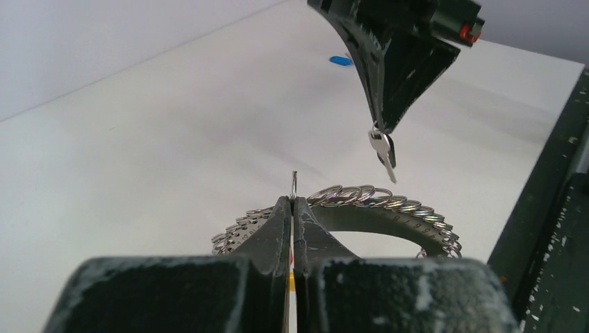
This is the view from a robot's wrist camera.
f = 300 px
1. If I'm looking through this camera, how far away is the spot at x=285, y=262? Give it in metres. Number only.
0.073
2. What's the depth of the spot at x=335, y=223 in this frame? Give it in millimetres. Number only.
154
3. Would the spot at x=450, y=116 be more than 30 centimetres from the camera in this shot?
Yes.
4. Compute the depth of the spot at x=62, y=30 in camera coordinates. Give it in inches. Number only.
20.3
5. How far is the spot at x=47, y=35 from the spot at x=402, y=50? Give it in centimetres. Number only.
59.8
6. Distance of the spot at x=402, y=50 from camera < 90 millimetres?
No.
